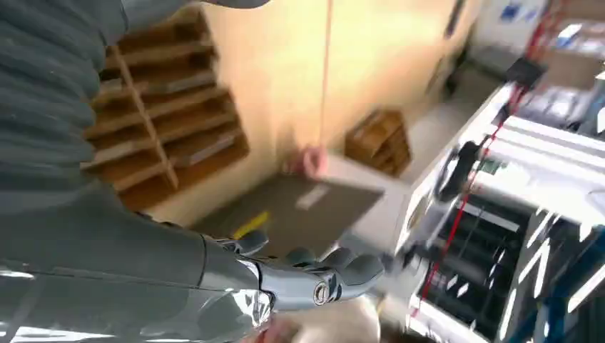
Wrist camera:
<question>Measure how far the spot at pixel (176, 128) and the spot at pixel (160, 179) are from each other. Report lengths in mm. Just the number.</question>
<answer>56</answer>
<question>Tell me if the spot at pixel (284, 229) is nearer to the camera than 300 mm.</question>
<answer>no</answer>
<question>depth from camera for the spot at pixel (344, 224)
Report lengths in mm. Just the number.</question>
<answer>448</answer>
